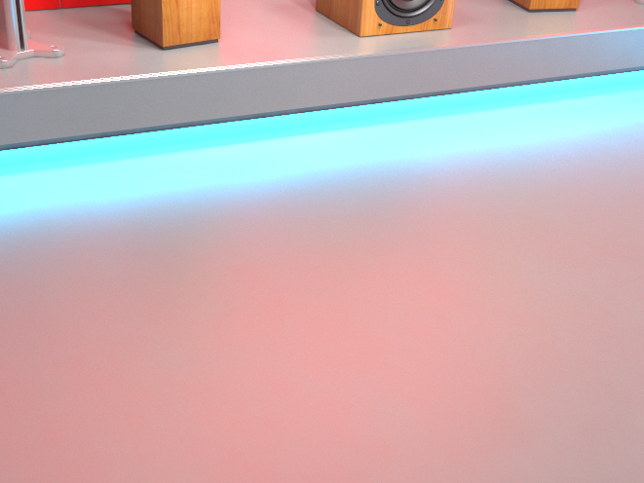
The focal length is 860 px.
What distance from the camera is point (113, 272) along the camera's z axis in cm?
198

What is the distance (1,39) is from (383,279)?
138 cm

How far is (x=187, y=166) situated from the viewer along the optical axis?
2503 mm

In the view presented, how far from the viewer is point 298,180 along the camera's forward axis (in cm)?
246

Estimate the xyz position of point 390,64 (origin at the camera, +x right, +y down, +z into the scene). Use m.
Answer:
(0.22, -0.56, 2.75)

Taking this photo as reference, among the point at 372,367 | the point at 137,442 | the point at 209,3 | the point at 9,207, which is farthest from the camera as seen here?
the point at 209,3

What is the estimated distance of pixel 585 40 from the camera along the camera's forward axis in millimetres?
3051

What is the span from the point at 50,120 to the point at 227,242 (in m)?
0.65

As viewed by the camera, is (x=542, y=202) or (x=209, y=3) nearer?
(x=542, y=202)

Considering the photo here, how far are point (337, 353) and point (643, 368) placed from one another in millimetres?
620

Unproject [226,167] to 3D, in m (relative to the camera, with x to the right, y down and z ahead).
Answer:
(-0.28, -0.21, 2.50)

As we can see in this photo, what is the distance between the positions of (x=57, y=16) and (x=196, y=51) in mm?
608

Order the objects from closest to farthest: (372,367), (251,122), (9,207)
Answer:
(372,367), (9,207), (251,122)

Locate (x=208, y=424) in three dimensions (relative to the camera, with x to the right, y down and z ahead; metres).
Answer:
(-0.21, 0.33, 1.57)

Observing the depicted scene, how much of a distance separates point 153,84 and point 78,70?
0.73 feet

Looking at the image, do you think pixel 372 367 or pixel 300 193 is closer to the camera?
pixel 372 367

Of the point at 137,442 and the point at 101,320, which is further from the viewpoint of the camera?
the point at 101,320

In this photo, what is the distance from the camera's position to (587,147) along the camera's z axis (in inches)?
110

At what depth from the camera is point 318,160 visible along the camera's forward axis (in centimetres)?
259

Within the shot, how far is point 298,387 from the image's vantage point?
167 centimetres

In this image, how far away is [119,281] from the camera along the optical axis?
195cm

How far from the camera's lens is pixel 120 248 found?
2.08 m

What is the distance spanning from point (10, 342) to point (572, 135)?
1.92m
